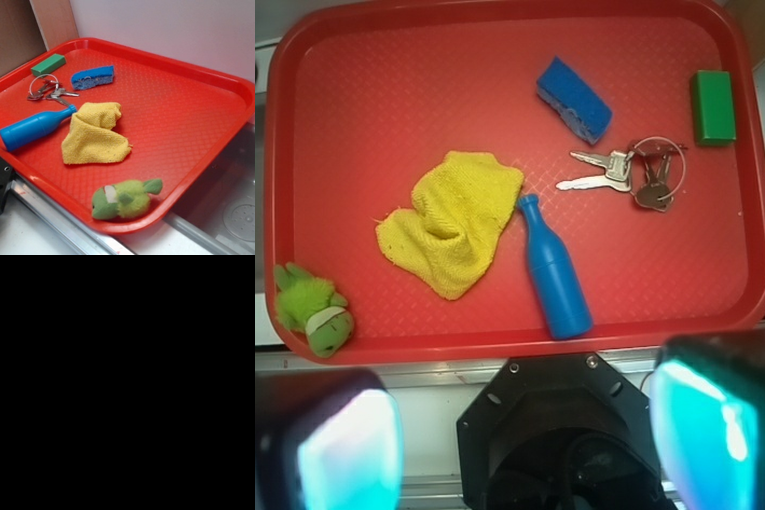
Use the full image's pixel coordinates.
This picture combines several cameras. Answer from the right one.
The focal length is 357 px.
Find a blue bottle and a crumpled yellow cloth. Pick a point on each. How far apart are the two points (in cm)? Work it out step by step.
Blue bottle: at (555, 269), depth ≈ 25.3 cm
Crumpled yellow cloth: at (452, 221), depth ≈ 23.8 cm
Offset in the image plane ≈ 7.7 cm
Depth offset = 25.3 - 23.8 = 1.5 cm
Straight-line distance = √(offset in the image plane² + depth offset²) = √(7.7² + 1.5²) = 7.8 cm
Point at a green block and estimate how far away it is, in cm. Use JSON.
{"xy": [713, 106], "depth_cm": 28.7}
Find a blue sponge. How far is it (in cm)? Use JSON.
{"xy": [574, 99], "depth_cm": 27.1}
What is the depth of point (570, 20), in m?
0.298
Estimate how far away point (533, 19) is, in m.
0.297
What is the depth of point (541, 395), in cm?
25.0
